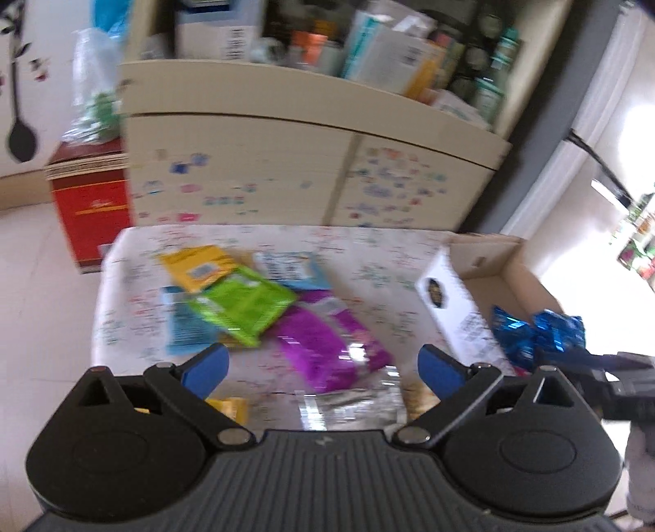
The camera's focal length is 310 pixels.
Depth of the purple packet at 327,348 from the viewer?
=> That's 258mm.
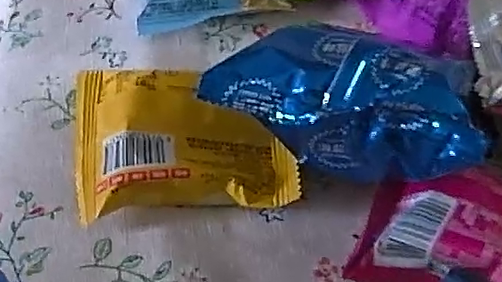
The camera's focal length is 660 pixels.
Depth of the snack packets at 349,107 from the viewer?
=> That's 198mm.
